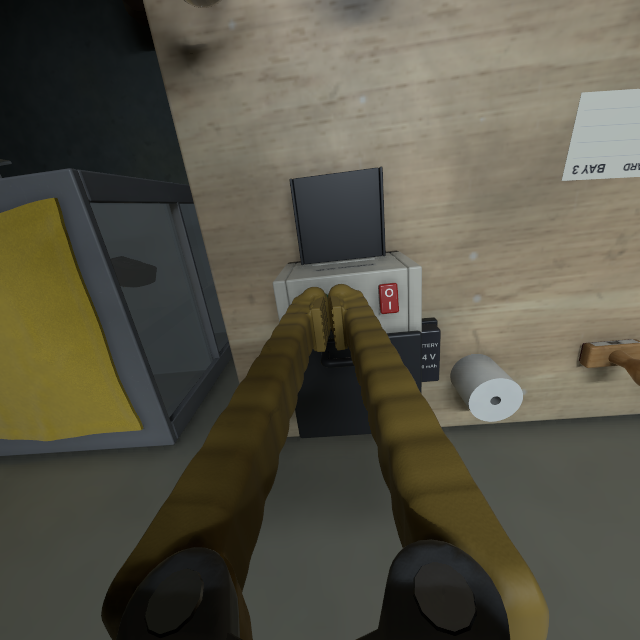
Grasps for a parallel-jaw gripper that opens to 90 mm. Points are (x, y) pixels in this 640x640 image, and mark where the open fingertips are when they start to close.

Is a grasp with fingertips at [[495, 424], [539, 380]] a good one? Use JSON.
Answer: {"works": false, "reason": "misses"}

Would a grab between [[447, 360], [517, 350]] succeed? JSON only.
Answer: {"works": false, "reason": "slips"}

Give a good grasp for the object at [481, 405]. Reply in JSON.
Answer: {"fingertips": [[454, 403], [512, 365]]}

